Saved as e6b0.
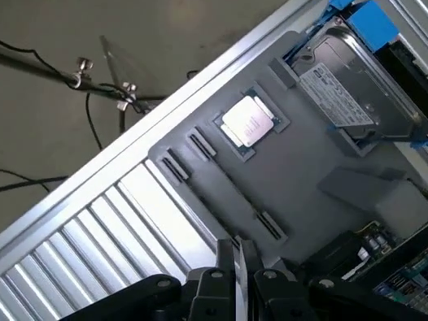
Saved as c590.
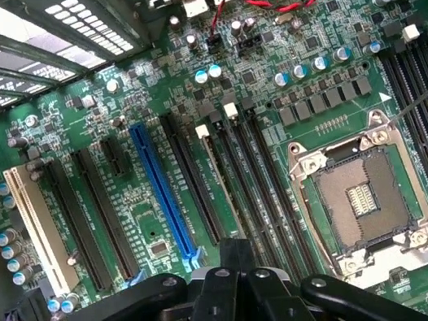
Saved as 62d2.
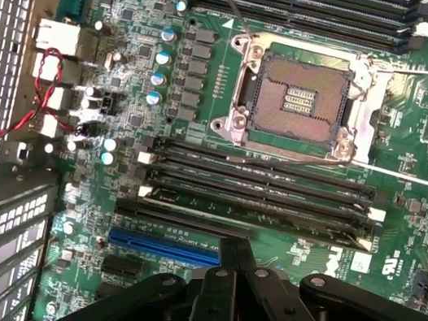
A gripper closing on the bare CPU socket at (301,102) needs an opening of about 5.8 cm.
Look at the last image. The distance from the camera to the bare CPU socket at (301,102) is 21.0 cm.
